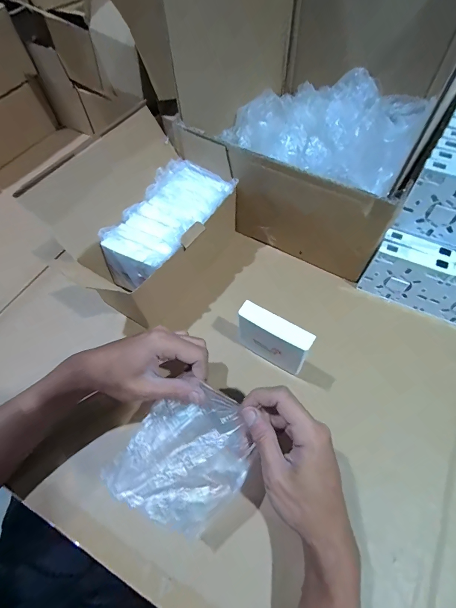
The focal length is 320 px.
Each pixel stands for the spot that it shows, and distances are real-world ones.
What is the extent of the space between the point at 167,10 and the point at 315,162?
0.24m

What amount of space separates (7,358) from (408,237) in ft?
1.79

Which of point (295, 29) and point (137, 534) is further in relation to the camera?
point (295, 29)

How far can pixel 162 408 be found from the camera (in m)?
0.32

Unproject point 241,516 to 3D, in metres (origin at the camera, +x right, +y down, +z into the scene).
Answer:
(0.013, 0.218, 0.328)

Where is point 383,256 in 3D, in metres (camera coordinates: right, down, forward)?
(0.193, -0.059, 0.398)

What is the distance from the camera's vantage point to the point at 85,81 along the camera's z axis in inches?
21.75

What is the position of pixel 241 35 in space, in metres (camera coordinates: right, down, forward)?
(0.019, -0.384, 0.457)

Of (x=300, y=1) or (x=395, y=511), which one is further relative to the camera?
(x=300, y=1)

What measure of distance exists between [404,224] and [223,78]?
0.35m

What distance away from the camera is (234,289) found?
47.2cm

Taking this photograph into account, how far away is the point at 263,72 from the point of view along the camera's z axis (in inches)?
22.00

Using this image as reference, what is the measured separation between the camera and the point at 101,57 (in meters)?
0.50

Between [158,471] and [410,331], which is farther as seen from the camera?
[410,331]

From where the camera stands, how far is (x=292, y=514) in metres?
0.26

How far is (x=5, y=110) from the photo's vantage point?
22.77 inches

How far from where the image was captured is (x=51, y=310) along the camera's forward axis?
45.7cm

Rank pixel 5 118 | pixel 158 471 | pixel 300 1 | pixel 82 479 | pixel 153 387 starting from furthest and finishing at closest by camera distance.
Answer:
pixel 5 118 > pixel 300 1 > pixel 82 479 > pixel 153 387 > pixel 158 471

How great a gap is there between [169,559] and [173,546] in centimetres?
1.1

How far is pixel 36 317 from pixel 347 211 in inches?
17.32

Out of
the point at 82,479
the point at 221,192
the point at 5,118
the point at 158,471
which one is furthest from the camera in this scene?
the point at 5,118

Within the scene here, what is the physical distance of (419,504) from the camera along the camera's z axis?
0.33 metres

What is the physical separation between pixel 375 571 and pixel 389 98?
0.64 meters
